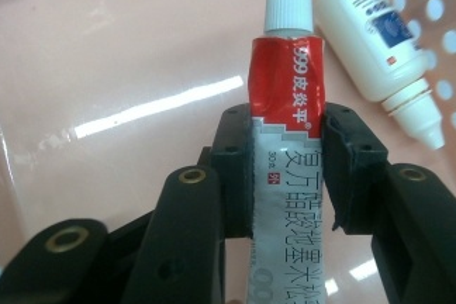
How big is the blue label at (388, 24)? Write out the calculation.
Physical size ≈ 1.4 cm
Edges: (382, 14), (400, 42)
Size in pixels = √((400 - 382)² + (42 - 14)²) = 33 px
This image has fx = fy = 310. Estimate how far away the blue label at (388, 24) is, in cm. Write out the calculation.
Distance from the camera = focal length × physical size / size in pixels = 310 × 1.4 / 33 = 13.2 cm
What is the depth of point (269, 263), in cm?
9.8
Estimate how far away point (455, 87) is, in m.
0.126
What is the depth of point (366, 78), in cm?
13.2
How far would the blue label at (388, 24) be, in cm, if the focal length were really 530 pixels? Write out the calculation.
Distance from the camera = focal length × physical size / size in pixels = 530 × 1.4 / 33 = 22.5 cm
